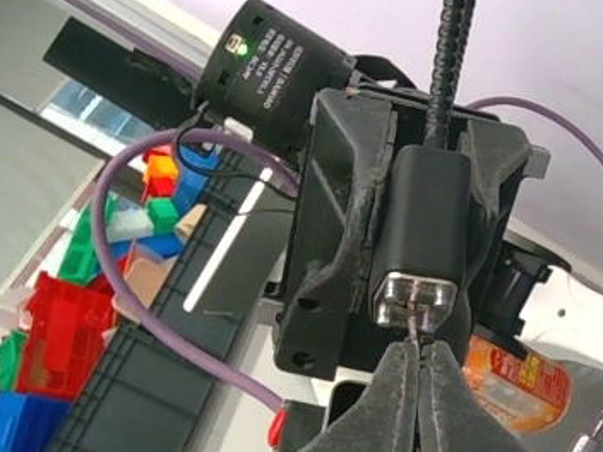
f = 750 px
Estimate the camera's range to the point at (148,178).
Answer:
3.00 meters
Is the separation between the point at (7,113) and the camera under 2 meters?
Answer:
nope
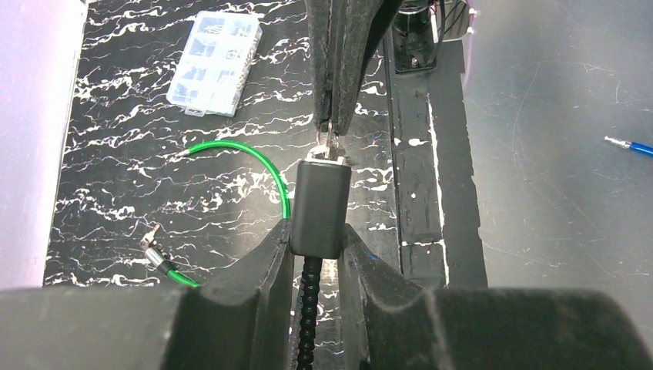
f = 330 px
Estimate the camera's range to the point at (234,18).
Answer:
0.65 meters
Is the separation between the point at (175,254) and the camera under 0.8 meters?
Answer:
yep
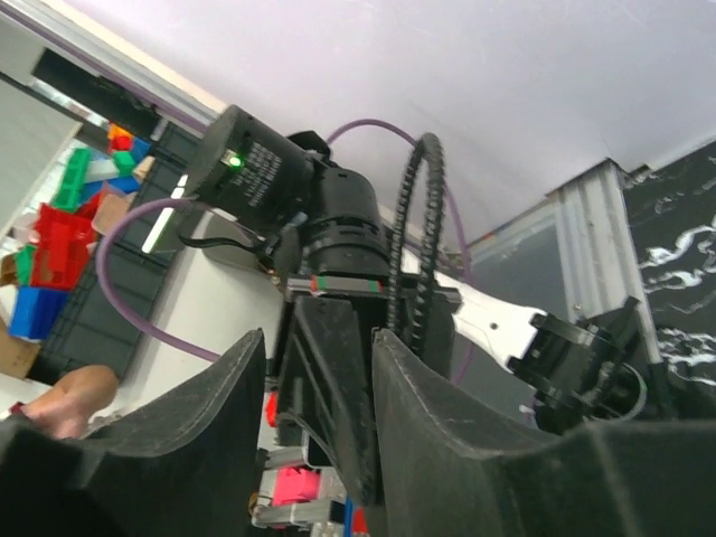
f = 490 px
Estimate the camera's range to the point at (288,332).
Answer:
0.22 meters
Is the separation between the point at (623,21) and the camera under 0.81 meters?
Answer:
yep
